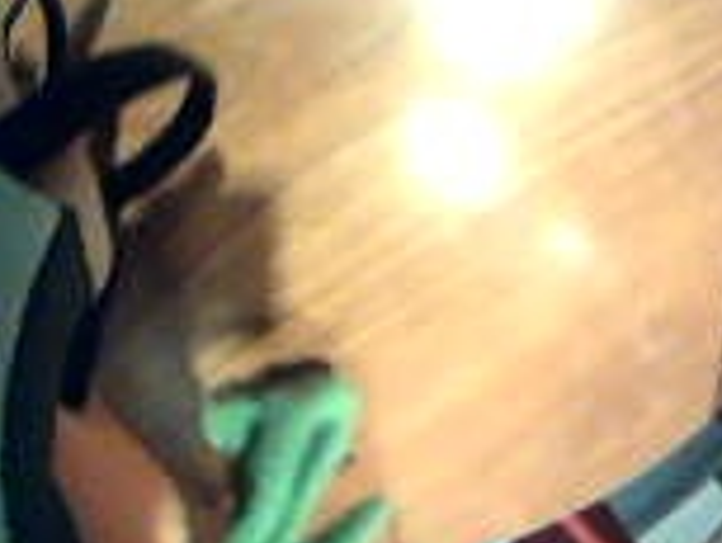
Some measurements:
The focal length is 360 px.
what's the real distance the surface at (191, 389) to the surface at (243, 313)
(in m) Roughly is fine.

0.04 m.

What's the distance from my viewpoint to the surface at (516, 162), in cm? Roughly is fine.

8 cm.

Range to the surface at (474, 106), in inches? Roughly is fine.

3 in.

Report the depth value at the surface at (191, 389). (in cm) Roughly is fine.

11 cm.

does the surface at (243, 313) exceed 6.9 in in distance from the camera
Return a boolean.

False

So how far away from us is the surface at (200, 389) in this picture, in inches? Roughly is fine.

4 in.

